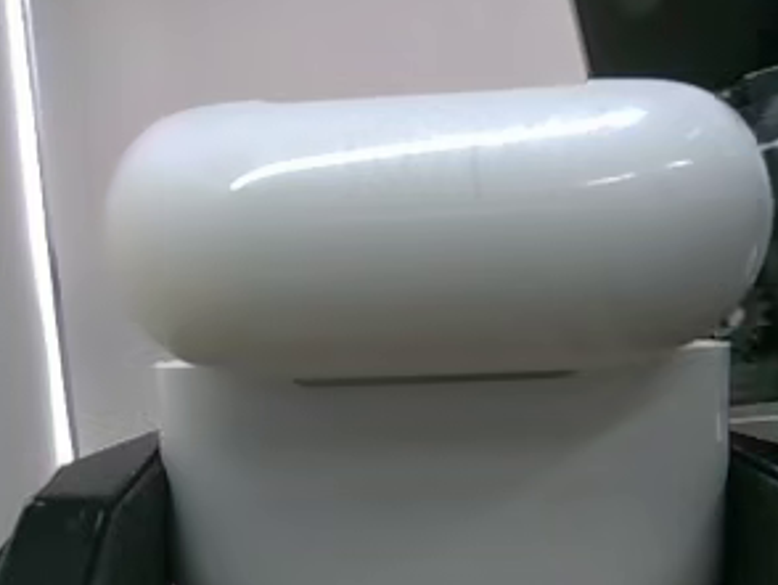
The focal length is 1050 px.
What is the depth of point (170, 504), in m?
0.09
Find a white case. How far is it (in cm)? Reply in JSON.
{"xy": [440, 488], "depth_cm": 8.8}
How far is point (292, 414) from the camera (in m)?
0.09
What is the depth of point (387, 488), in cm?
8.8
